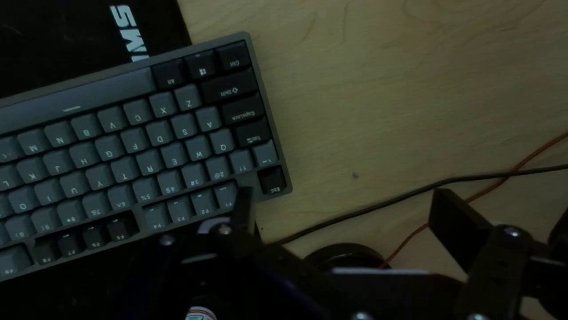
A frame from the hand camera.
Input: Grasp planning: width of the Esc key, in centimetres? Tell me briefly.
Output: About 2.0 centimetres across.
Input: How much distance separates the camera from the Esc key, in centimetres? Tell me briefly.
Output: Close to 26.4 centimetres.
